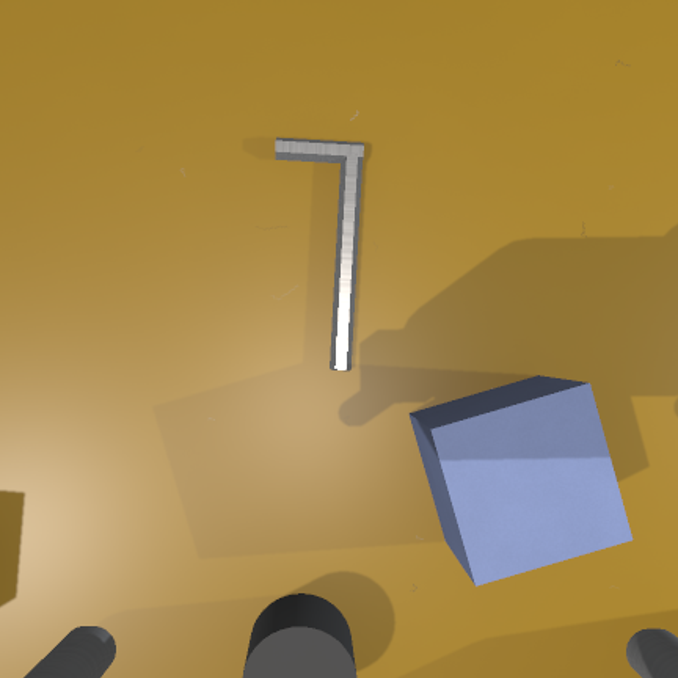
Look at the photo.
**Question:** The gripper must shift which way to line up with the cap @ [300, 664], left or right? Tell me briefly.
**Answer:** The answer is left.

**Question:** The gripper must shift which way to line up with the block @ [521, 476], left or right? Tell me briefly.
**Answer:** The answer is right.

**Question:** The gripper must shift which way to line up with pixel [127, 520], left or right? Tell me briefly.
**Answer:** The answer is left.

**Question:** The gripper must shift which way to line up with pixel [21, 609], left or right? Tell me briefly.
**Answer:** The answer is left.

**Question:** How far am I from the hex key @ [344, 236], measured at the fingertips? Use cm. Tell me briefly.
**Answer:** 15.1 centimetres away.

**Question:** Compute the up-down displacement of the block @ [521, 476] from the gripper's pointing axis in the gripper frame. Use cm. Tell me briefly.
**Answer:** Go 2.3 centimetres up.

